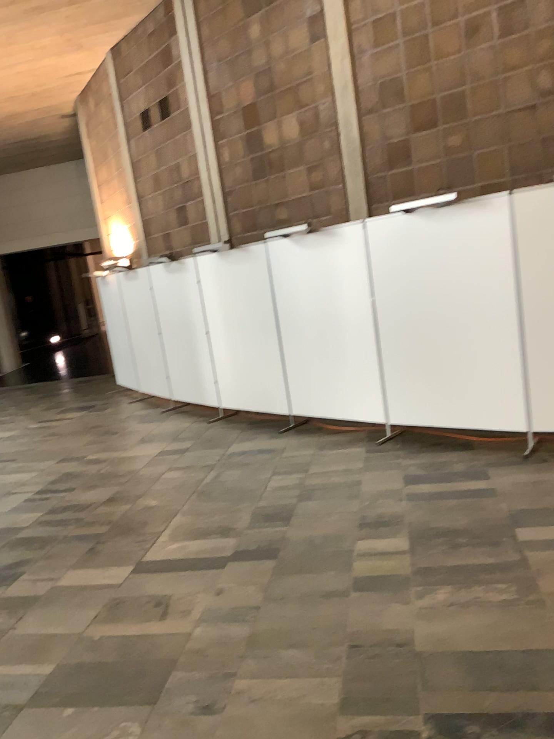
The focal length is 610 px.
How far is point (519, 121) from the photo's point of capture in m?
4.64

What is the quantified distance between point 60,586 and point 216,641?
1.28m

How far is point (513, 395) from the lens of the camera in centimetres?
476

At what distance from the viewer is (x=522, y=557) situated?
3.21 meters

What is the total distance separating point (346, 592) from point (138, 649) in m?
1.05

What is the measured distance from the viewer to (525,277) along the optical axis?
177 inches

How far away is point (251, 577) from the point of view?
343cm

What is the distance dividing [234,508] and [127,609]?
1.33m

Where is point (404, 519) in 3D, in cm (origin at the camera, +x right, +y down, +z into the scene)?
(81, 99, 386)

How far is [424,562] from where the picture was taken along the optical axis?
329 cm

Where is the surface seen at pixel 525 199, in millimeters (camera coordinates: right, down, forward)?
(1800, -1170, 4422)

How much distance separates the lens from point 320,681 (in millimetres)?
2504

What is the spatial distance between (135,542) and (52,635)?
1025mm

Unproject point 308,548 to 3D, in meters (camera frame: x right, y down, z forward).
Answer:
(0.20, 1.12, 3.67)

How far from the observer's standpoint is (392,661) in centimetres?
255

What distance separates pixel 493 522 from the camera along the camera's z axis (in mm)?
3641
